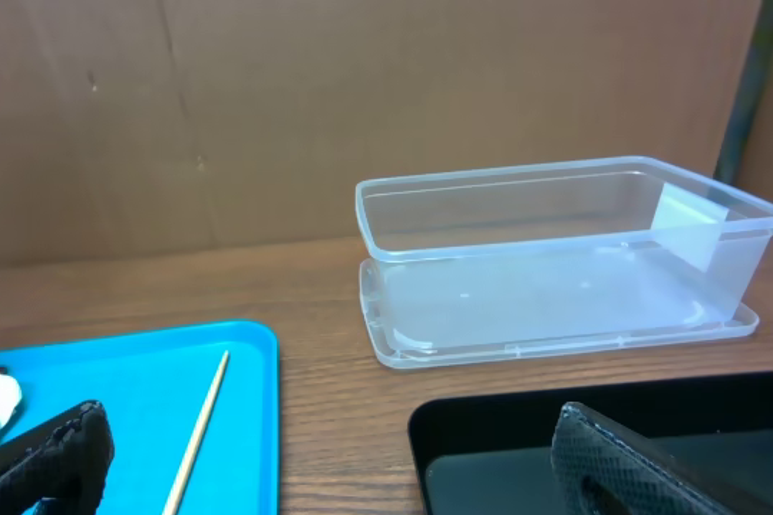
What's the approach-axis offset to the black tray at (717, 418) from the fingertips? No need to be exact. 16 cm
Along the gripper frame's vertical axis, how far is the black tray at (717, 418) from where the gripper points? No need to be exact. down: 15 cm
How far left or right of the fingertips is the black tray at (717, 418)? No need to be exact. right: 25 cm
